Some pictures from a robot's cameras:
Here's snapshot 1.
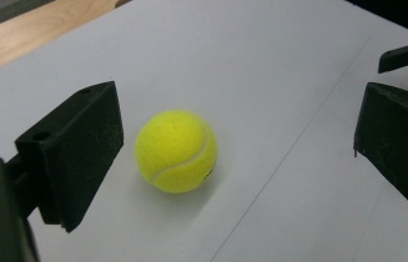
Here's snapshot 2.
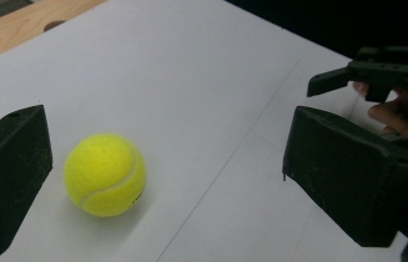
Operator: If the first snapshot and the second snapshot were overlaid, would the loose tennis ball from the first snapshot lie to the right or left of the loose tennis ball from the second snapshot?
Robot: right
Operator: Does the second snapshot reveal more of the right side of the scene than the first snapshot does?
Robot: yes
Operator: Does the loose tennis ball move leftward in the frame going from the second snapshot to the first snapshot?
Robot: no
